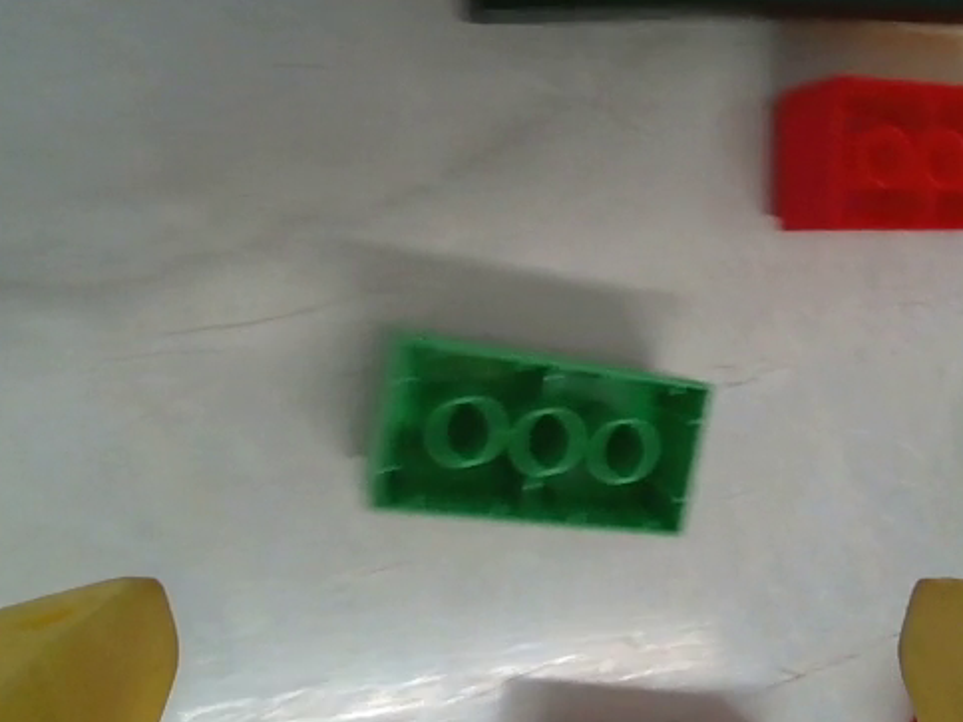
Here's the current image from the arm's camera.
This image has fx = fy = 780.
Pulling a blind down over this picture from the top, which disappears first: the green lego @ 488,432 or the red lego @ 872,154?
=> the red lego
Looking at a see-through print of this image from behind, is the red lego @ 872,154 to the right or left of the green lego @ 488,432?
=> left
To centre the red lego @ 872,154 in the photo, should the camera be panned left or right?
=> right
